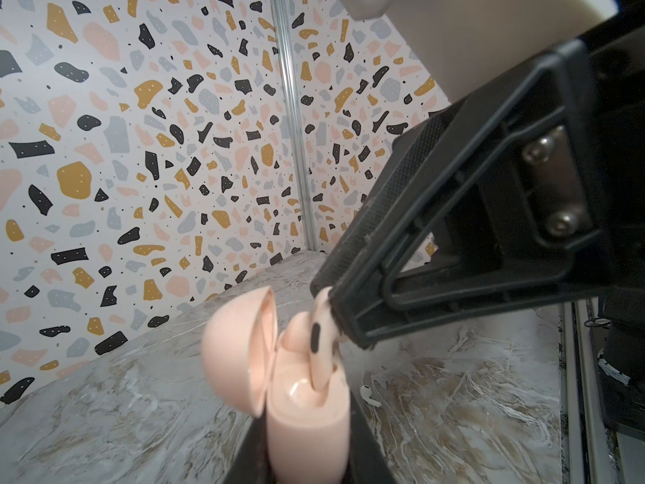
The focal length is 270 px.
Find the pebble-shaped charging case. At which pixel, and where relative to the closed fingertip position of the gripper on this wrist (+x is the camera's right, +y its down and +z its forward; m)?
(304, 412), offset (0.002, -0.019, -0.032)

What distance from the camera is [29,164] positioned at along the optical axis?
44.9cm

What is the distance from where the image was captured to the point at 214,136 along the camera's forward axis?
2.386 ft

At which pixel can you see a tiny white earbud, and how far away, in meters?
(367,395), 0.371 meters

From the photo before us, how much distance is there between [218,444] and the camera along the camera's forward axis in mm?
323

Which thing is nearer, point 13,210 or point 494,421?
point 494,421

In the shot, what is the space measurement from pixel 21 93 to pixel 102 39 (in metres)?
0.175

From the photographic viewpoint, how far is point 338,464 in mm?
59

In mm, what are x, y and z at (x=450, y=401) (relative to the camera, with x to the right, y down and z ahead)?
(164, 193, 352)

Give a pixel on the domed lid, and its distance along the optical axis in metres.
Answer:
(234, 356), 0.061 metres

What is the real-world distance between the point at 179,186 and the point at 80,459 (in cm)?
52.2

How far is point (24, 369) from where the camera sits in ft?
1.484

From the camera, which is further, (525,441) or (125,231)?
(125,231)

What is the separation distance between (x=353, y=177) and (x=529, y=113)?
32.96 inches

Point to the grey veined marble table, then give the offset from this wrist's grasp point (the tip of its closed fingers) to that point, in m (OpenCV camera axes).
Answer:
[469,398], offset (0.196, 0.135, 0.263)

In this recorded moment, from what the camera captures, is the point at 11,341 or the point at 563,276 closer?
the point at 563,276

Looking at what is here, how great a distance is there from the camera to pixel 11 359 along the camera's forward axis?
440 millimetres

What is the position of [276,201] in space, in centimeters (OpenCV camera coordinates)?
(-15.9, -12.4, 92.3)

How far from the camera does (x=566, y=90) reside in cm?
7.3

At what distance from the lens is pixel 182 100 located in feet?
2.142

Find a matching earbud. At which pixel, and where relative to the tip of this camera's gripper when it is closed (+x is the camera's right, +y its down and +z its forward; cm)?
[318,335], offset (0.5, -3.1, -1.7)

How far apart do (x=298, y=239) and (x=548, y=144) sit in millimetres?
953
